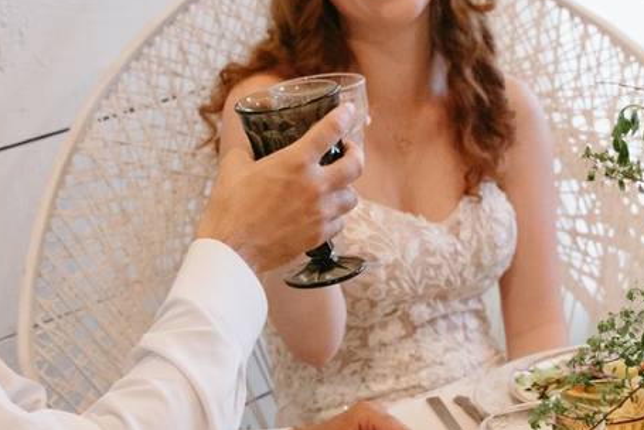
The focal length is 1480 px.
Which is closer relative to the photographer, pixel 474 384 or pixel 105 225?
pixel 474 384

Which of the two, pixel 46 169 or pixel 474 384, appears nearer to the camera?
pixel 474 384

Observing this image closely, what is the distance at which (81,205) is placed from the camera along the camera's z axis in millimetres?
2437

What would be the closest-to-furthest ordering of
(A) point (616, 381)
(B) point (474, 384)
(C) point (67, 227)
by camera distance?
(A) point (616, 381)
(B) point (474, 384)
(C) point (67, 227)

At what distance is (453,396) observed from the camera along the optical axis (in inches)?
73.3

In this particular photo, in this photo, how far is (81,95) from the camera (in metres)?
2.54

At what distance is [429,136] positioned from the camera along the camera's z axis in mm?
2508

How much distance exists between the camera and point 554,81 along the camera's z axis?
2.56 metres

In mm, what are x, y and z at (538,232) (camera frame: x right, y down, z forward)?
(355, 29, 2464)

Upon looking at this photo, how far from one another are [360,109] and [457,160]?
89 cm

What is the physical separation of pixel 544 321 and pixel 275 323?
1.50 feet

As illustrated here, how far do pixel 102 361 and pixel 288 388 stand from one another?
1.07 ft

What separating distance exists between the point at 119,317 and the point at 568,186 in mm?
852

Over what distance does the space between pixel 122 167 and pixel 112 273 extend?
0.56ft

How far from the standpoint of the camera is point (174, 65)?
2.42 metres

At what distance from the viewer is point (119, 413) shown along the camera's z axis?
53.3 inches

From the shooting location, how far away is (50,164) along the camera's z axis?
251 cm

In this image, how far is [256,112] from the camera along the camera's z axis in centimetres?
156

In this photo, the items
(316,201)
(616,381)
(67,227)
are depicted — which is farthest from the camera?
(67,227)

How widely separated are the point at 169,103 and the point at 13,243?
35 cm

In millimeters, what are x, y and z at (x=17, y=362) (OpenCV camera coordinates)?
(-510, 248, 2468)

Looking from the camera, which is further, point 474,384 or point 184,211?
point 184,211

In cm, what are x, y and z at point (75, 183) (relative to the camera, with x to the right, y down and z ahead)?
(-39, -5, 233)
